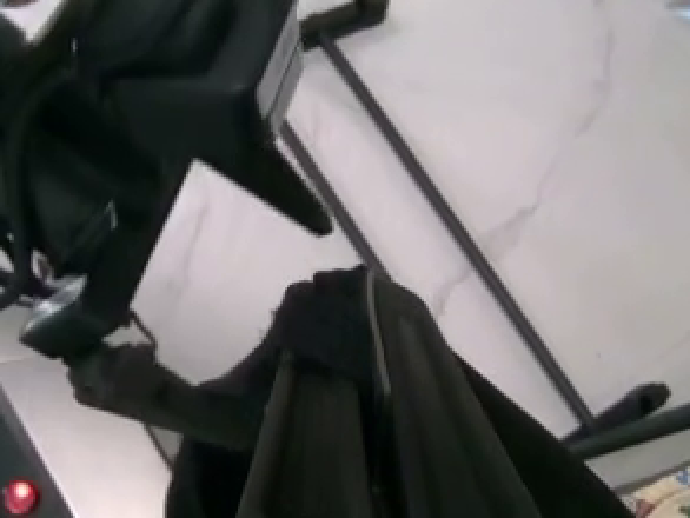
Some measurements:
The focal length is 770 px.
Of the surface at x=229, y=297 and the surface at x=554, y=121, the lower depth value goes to the surface at x=229, y=297.
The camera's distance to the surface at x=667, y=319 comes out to 1.177 meters.
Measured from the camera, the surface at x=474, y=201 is 1.171 meters away.
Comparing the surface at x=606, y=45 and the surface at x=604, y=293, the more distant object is the surface at x=606, y=45.
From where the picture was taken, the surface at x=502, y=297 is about 1.106 meters away.
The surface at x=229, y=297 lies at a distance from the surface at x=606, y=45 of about 0.814 meters.
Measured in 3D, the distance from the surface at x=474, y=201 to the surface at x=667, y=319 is 0.342 meters.
